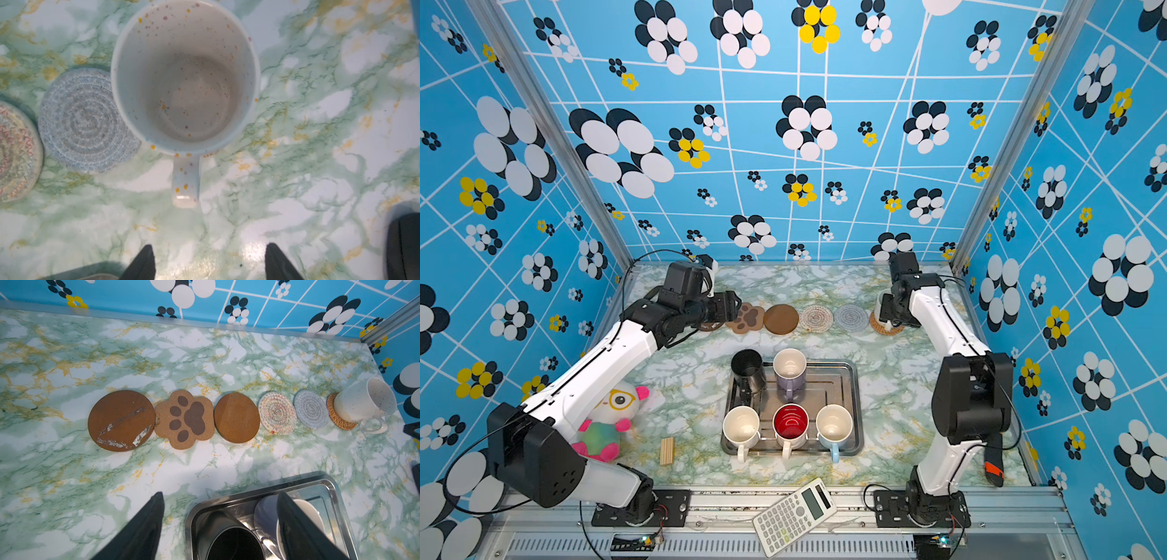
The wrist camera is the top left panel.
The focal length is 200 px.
**Find the gripper displacement, left-right and up-down in the camera view, that aligns it with the speckled mug located at [186, 76].**
left by 2.0cm, then up by 5.3cm

**Let me know the depth of the speckled mug located at [186, 76].**
roughly 20.6cm

